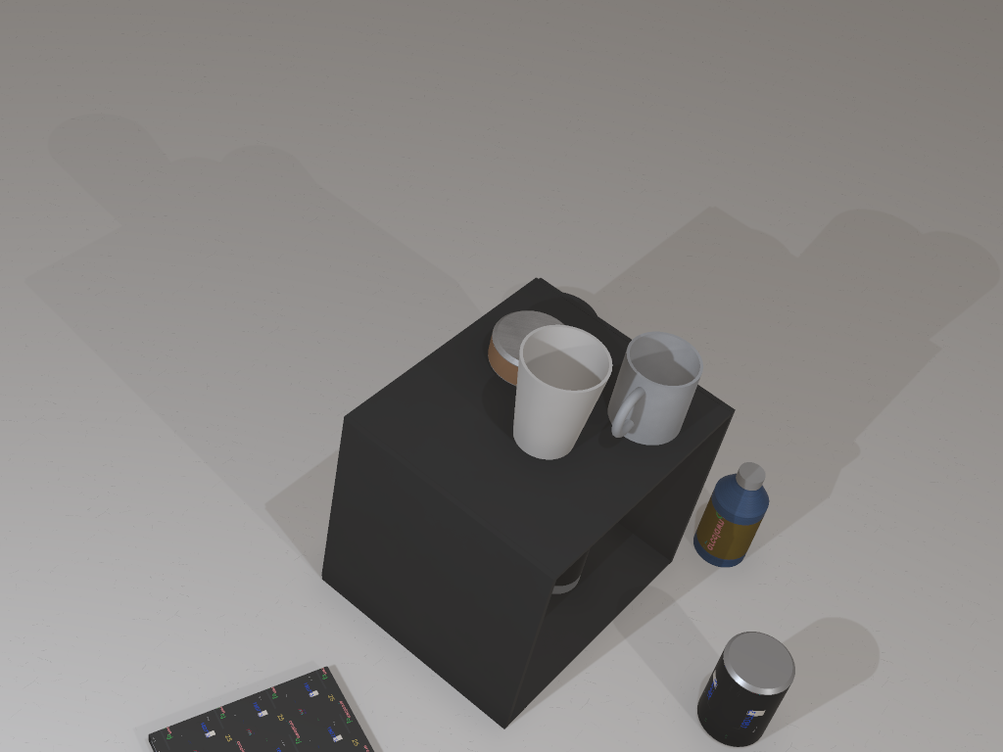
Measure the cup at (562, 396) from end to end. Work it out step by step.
Actual size ~ 12.6 cm
Endpoints: (557, 458), (568, 326)
Size in pixels = sqrt((568 - 557)**2 + (458 - 326)**2) = 132 px
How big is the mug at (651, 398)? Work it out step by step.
Actual size ~ 11.0 cm
Endpoints: (637, 442), (673, 335)
Size in pixels = sqrt((673 - 637)**2 + (442 - 335)**2) = 113 px
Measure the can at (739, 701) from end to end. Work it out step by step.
Actual size ~ 12.4 cm
Endpoints: (720, 741), (772, 637)
Size in pixels = sqrt((772 - 720)**2 + (741 - 637)**2) = 116 px
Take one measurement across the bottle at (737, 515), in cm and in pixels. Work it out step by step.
Actual size ~ 6.0 cm
Endpoints: (708, 502), (758, 525)
Size in pixels = sqrt((758 - 708)**2 + (525 - 502)**2) = 55 px
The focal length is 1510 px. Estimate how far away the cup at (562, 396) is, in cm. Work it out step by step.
Distance from the camera = focal length * actual size / size in pixels = 1510 * 12.6 / 132 = 144.1 cm
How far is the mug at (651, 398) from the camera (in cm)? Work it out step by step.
Distance from the camera = focal length * actual size / size in pixels = 1510 * 11.0 / 113 = 147.0 cm
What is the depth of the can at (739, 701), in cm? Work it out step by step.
Distance from the camera = focal length * actual size / size in pixels = 1510 * 12.4 / 116 = 161.4 cm
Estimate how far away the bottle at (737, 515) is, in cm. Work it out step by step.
Distance from the camera = focal length * actual size / size in pixels = 1510 * 6.0 / 55 = 164.7 cm
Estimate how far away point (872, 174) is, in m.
2.305
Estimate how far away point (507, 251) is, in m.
2.039
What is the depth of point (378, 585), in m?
1.548
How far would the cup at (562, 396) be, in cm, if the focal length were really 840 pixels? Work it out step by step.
Distance from the camera = focal length * actual size / size in pixels = 840 * 12.6 / 132 = 80.2 cm
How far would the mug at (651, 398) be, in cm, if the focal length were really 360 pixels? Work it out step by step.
Distance from the camera = focal length * actual size / size in pixels = 360 * 11.0 / 113 = 35.0 cm
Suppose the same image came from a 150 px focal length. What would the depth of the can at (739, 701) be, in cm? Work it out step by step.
Distance from the camera = focal length * actual size / size in pixels = 150 * 12.4 / 116 = 16.0 cm
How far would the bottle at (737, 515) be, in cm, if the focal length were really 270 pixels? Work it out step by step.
Distance from the camera = focal length * actual size / size in pixels = 270 * 6.0 / 55 = 29.5 cm
